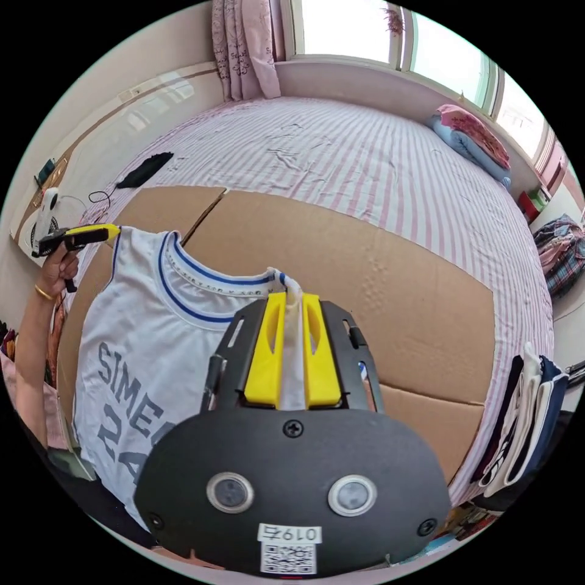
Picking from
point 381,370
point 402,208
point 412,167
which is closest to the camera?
point 381,370

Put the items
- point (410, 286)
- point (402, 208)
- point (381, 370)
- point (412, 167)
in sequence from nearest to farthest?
point (381, 370) < point (410, 286) < point (402, 208) < point (412, 167)

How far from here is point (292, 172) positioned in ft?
1.214

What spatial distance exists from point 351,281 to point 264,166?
40.9 centimetres

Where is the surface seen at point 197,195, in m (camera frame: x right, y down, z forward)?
(-0.228, -0.242, 0.322)

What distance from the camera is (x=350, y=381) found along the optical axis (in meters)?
0.064

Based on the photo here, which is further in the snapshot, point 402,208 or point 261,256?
point 402,208

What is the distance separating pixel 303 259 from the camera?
24.7 cm

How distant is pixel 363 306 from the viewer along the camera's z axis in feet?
0.722

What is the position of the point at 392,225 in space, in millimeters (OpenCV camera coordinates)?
(192, -144, 289)

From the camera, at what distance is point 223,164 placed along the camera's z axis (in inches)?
16.20

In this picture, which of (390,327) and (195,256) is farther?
(195,256)

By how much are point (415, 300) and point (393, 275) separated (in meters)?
0.050

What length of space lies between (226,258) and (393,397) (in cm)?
31.3

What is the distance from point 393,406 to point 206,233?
40.2 cm

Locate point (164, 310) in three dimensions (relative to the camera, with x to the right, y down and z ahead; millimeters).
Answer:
(-204, 19, 222)

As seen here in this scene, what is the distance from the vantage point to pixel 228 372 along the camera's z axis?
66mm

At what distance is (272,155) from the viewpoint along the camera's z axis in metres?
0.412

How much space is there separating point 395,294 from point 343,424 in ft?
0.742

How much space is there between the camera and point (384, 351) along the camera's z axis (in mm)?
199

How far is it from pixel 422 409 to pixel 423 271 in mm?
212

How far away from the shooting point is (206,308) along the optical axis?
0.223m
